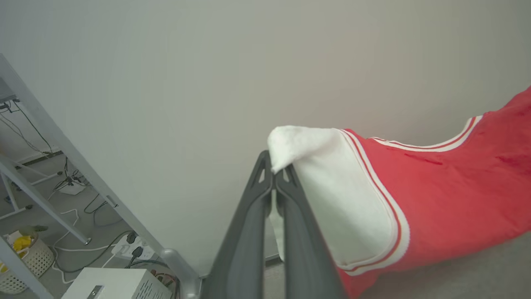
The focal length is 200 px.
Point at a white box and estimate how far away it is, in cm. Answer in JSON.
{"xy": [120, 284], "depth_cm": 53.9}
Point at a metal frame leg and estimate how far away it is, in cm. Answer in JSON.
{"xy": [74, 150], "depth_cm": 35.0}
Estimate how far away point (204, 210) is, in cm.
45.6
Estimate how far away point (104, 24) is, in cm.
27.1
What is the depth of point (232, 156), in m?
0.397
